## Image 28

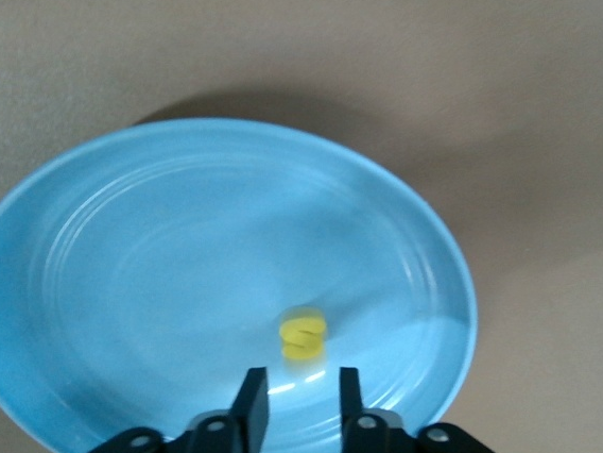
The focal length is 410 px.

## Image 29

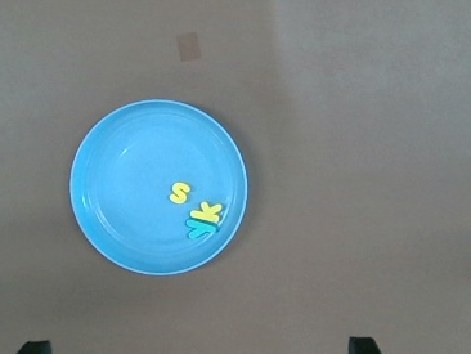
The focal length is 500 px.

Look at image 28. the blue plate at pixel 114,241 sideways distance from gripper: 72 mm to the left
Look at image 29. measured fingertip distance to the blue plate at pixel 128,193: 426 mm
